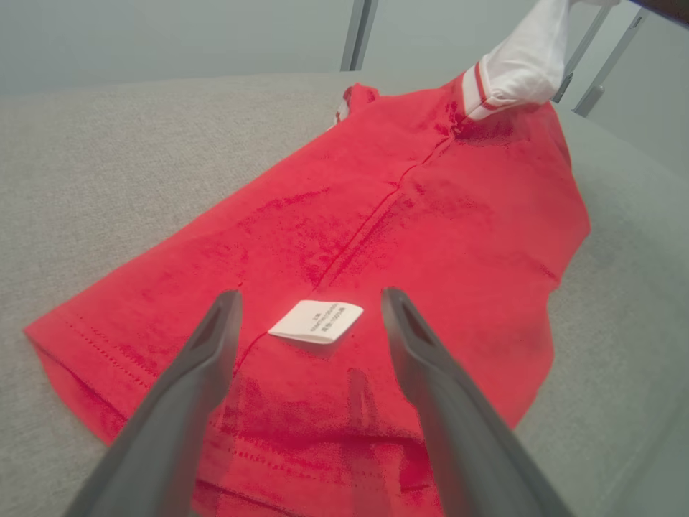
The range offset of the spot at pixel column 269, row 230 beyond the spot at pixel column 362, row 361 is 35 millimeters.
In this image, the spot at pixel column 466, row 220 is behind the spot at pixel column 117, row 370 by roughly 78 millimeters.
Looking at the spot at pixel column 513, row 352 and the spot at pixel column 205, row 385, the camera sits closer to the spot at pixel column 205, row 385.
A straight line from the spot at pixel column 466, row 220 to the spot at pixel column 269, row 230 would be 114 millimeters long.
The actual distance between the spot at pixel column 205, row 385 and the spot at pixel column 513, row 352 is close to 139 millimeters.
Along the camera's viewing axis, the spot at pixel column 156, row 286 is 152 millimeters out.
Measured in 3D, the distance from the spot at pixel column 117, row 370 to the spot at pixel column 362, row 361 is 97 millimeters.
